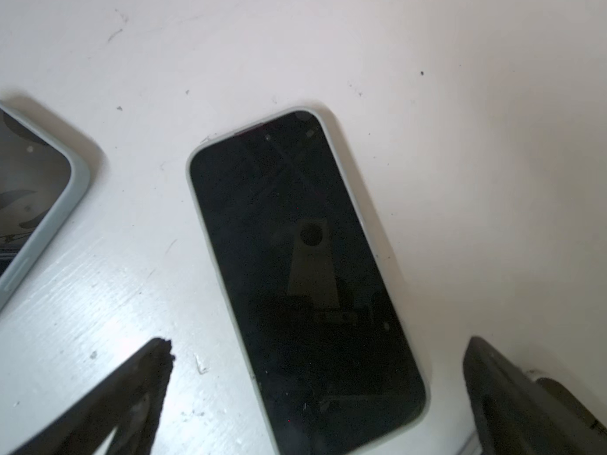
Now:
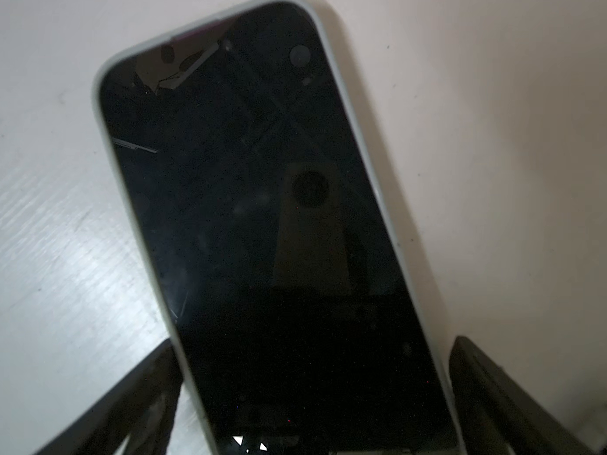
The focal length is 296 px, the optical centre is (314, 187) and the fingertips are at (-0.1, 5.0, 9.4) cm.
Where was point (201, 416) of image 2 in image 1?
[251, 377]
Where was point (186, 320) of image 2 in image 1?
[242, 312]
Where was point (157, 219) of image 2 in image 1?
[223, 245]
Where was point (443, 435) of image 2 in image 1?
[412, 390]
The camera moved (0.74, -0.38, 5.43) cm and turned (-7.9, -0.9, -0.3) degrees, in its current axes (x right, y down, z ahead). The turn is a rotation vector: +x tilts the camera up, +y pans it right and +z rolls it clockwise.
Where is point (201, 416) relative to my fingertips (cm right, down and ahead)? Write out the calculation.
Same point in image 1: (251, 377)
Lens distortion: small
Without the rotation = (251, 377) rotated by (7.9, 0.9, 0.3) degrees = (259, 323)
Parallax in y = 323 - 416 = -93 px
Pixels from centre = 323 - 187 = 136 px
Depth = (focal length · move down - pixels from centre · move ahead) / parallax = (296 · (-0.38) - 136 · 5.43) / (-93) = (-112.48 - 738.48) / (-93) = -850.96 / (-93) = 9.2 cm
Right of the camera ≈ -3.5 cm
Down from the camera ≈ 6.7 cm
From the fingertips = (right, down, depth) - fingertips = (-3.5, 6.7, 9.2) - (-0.1, 5.0, 9.4) = (-3.4, 1.7, -0.2) cm
Is that point where the fingertips would close? maybe
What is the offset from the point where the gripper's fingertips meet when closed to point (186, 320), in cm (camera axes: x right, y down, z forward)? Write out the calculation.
Same point in image 1: (242, 312)
Lens distortion: small
Without the rotation = (242, 312) rotated by (7.9, 0.9, 0.3) degrees = (250, 266)
Parallax in x = 250 - 186 = 64 px
Pixels from centre = 250 - 314 = -64 px
Depth = (focal length · move right - pixels from centre · move ahead) / parallax = (296 · 0.74 - (-64) · 5.43) / 64 = (219.04 - (-347.52)) / 64 = 566.56 / 64 = 8.9 cm
Right of the camera ≈ -3.9 cm
Down from the camera ≈ 3.7 cm
From the fingertips = (right, down, depth) - fingertips = (-3.9, 3.7, 8.9) - (-0.1, 5.0, 9.4) = (-3.8, -1.3, -0.5) cm
Is that point where the fingertips would close? maybe
